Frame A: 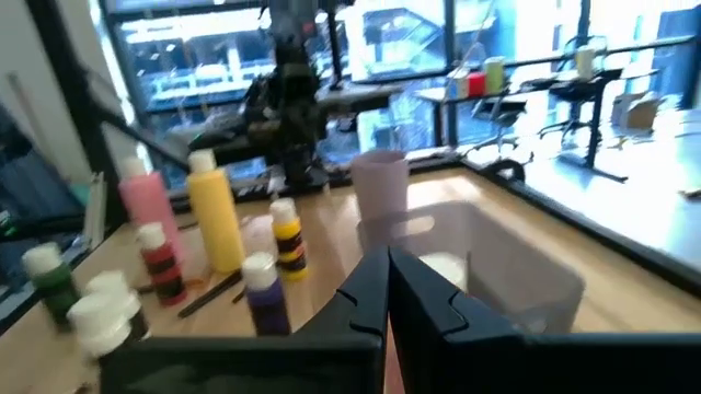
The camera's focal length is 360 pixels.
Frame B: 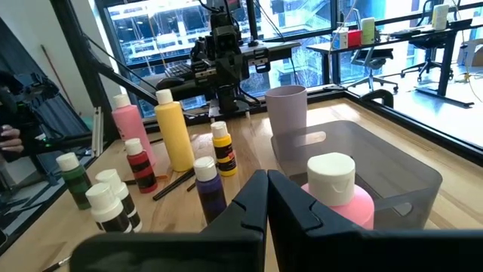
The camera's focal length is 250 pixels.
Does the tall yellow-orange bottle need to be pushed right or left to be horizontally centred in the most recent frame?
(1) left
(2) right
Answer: (2)
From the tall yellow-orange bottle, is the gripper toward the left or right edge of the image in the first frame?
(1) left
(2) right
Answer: (2)
